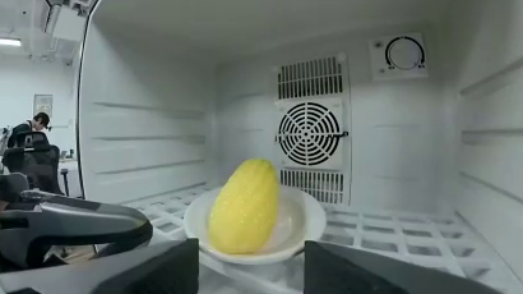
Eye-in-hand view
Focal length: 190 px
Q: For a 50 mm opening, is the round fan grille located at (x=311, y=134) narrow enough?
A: no
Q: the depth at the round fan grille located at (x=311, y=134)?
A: It's about 24.0 cm away.
